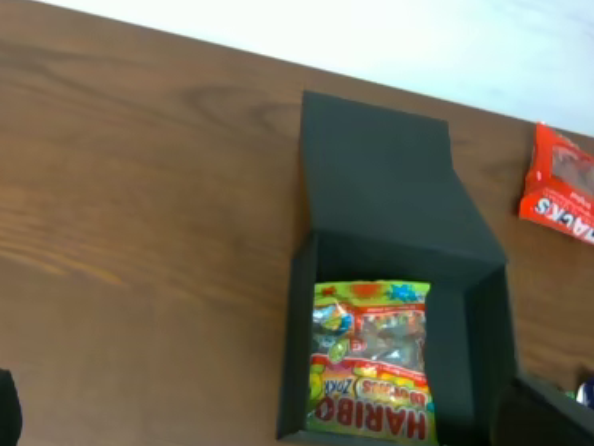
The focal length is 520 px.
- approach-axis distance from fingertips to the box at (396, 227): 15.1 inches
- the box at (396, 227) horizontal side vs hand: right
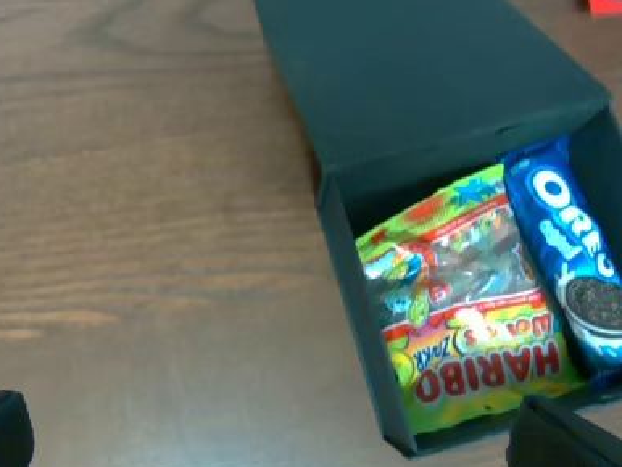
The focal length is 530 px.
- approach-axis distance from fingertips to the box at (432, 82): 12.5 inches
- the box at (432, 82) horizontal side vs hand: right
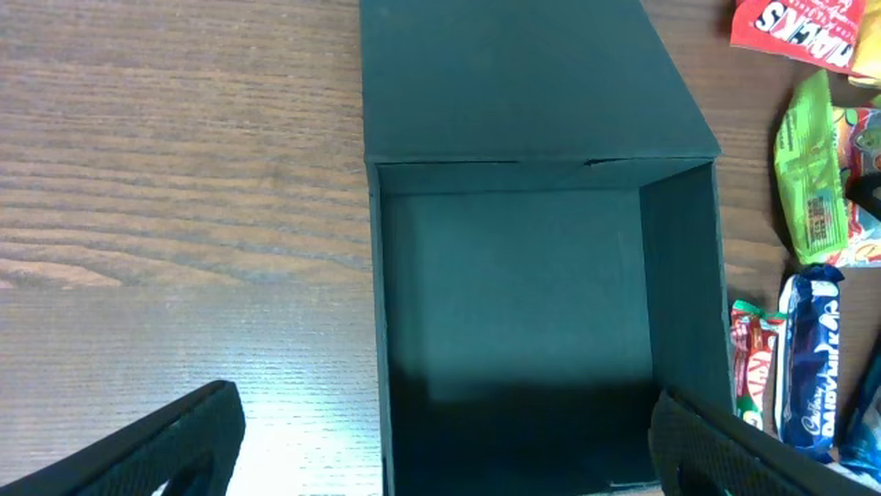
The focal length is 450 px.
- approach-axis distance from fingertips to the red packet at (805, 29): 11.6 inches
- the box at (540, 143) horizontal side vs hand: right
